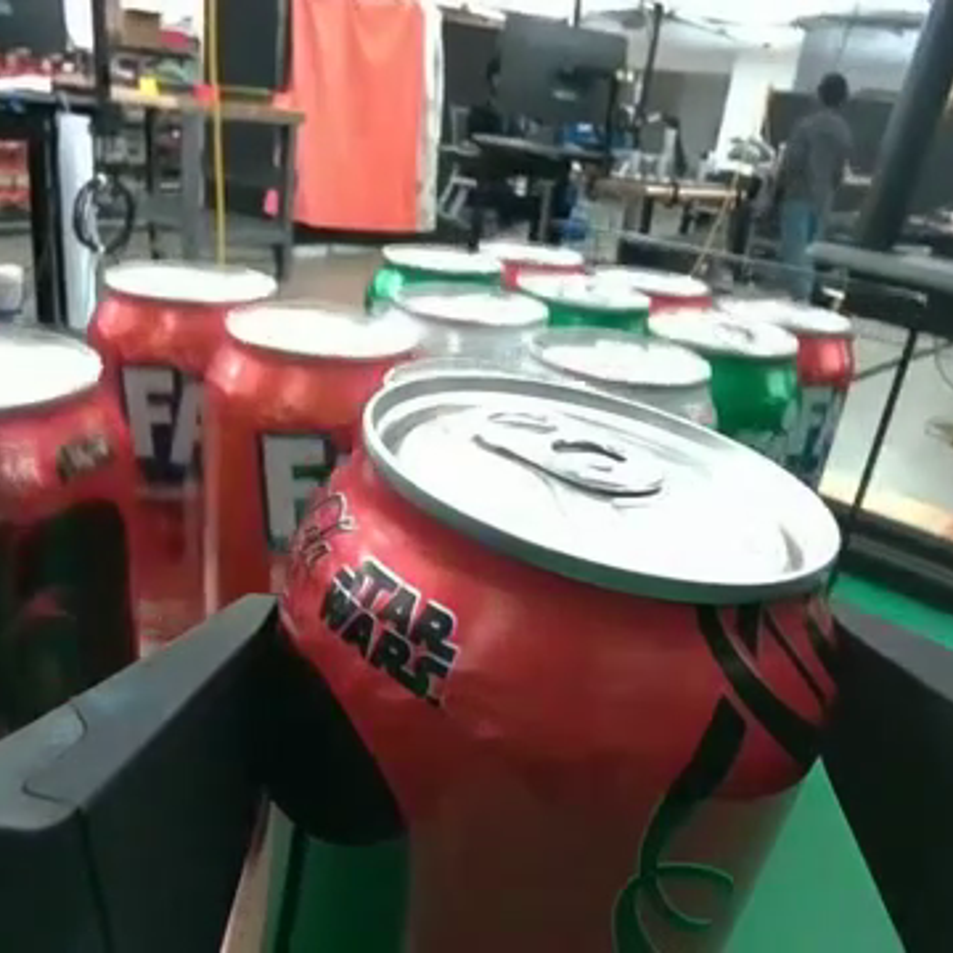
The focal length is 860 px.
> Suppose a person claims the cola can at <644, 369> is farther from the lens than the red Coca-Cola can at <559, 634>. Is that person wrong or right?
right
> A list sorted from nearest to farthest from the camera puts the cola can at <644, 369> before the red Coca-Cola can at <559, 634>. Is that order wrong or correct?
wrong
